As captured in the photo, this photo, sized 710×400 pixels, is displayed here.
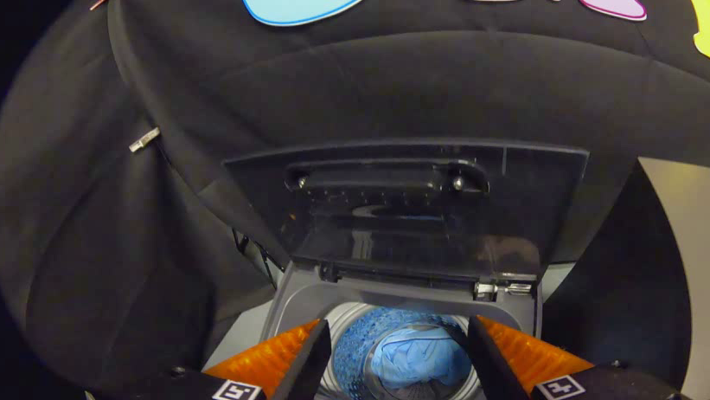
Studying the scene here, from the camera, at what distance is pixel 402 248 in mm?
299

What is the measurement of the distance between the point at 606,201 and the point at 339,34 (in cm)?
68.5

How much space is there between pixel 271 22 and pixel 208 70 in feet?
0.71

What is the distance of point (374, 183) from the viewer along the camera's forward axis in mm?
226

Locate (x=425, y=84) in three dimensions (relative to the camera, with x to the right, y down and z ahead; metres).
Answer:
(0.114, -0.231, 0.444)

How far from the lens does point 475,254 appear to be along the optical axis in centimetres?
27.2

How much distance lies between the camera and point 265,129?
2.081 ft

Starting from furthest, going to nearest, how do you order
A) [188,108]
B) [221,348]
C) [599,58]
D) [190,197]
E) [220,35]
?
[221,348] > [190,197] > [188,108] > [220,35] > [599,58]

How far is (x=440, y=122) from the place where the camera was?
49.3 centimetres

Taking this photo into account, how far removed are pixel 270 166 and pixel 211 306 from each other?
1.28m

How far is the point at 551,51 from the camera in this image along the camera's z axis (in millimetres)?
311

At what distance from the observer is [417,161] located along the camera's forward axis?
0.685ft

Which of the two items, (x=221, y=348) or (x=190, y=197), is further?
(x=221, y=348)

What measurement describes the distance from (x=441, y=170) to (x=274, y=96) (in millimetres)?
479

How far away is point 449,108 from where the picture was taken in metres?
0.46

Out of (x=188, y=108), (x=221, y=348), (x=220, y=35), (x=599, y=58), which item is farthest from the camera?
(x=221, y=348)

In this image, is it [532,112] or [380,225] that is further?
[532,112]

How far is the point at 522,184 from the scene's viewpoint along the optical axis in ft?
0.62

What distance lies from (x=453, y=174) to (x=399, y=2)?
0.37 meters

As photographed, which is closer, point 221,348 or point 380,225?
point 380,225

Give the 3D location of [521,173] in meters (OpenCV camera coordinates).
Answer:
(0.121, -0.024, 0.183)

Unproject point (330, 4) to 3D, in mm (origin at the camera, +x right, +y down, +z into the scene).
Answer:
(-60, -383, 375)

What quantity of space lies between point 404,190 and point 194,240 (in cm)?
104.0
